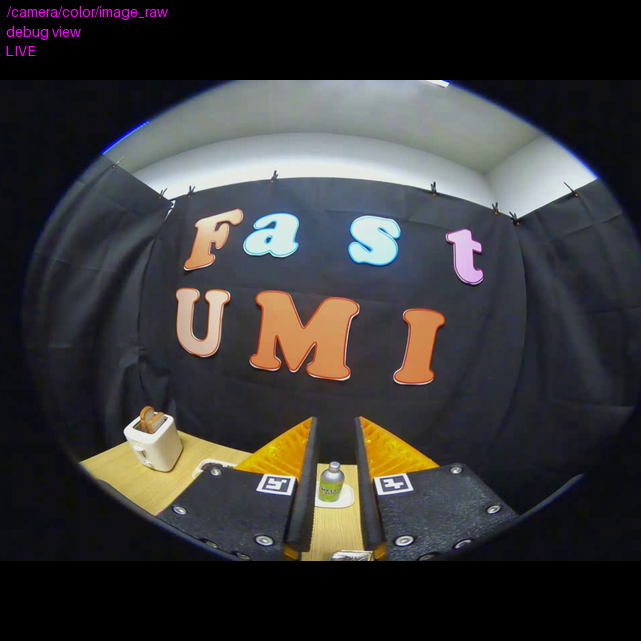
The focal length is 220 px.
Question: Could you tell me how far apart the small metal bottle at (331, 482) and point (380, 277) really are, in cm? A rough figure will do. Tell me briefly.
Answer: Roughly 74 cm.

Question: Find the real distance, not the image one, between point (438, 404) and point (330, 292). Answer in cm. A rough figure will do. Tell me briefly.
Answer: Around 63 cm.

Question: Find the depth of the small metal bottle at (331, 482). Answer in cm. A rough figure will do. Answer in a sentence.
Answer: It's 39 cm away.

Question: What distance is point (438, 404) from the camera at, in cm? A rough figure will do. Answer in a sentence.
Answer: The depth is 68 cm.

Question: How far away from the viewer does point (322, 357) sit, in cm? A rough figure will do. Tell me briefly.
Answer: 74 cm or so.

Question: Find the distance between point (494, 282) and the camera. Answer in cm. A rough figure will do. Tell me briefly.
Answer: Around 68 cm.

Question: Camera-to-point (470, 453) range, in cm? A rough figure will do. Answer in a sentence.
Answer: It's about 59 cm away.

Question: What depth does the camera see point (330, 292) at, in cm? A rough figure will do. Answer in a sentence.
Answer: I'd estimate 75 cm.

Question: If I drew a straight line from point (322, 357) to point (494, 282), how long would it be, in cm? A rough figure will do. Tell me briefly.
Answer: 78 cm or so.

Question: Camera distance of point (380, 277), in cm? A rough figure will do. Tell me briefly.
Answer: Roughly 73 cm.

